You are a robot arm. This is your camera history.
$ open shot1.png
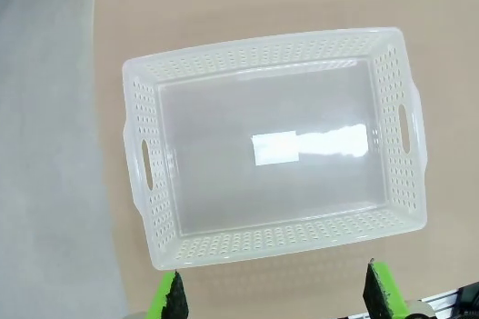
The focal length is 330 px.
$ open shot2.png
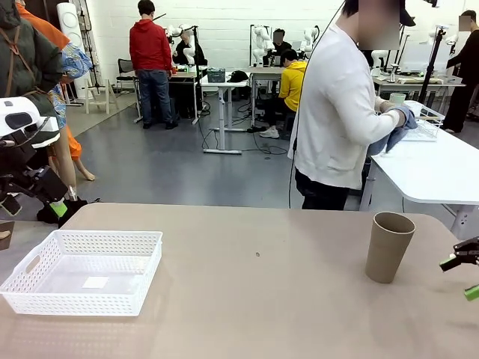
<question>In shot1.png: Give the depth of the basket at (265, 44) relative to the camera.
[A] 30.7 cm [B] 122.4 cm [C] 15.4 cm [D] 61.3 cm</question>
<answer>[A]</answer>
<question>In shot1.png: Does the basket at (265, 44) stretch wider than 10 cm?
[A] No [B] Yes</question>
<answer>[B]</answer>
